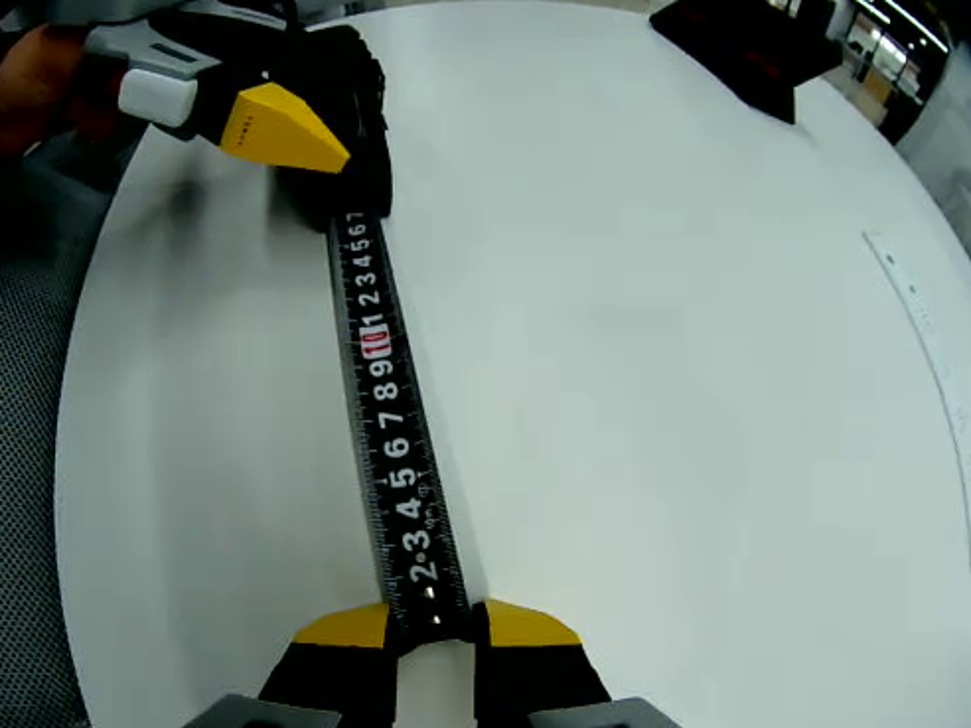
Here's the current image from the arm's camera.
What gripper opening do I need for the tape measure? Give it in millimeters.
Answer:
23 mm
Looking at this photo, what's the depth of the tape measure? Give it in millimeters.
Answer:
112 mm
